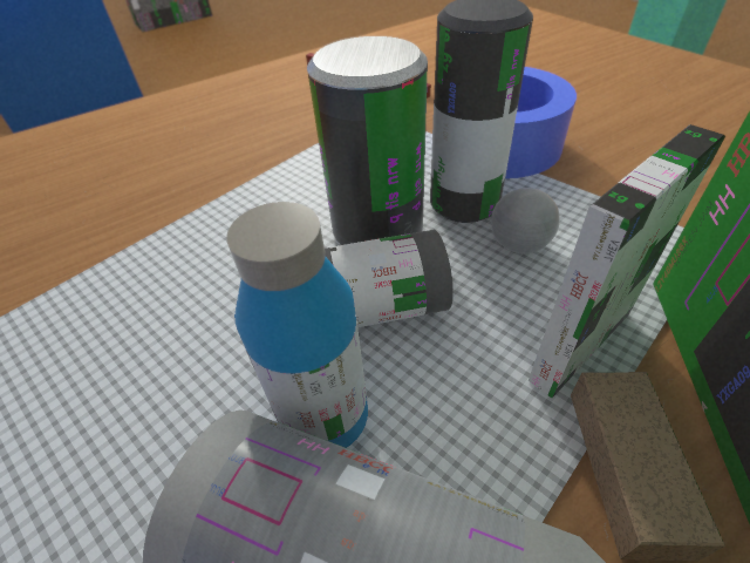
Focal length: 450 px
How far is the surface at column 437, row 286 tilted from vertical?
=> 25 deg
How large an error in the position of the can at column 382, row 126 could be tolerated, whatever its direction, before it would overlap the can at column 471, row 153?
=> 12 mm
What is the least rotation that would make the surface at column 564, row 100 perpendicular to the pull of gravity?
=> 0 deg
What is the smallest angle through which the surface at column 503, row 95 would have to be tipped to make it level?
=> 90 deg
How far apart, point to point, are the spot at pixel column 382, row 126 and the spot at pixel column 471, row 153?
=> 74 mm
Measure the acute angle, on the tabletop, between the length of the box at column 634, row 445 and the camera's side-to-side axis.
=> 88 deg
